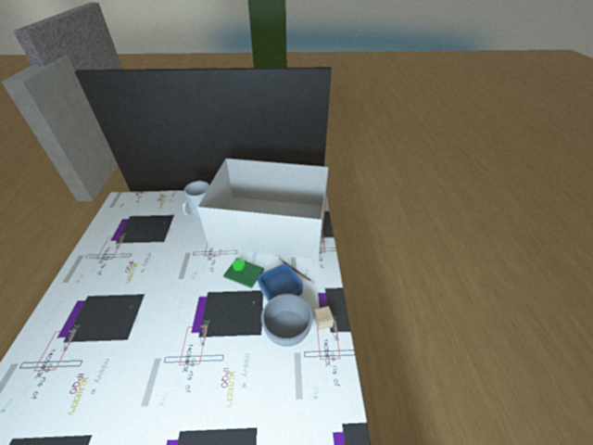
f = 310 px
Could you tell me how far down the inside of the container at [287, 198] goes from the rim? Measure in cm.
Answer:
15.5
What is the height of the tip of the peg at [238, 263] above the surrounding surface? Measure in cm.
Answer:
1.0
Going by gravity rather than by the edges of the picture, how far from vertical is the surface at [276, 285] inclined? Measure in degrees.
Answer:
90
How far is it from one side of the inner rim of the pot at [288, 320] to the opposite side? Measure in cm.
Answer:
10.5
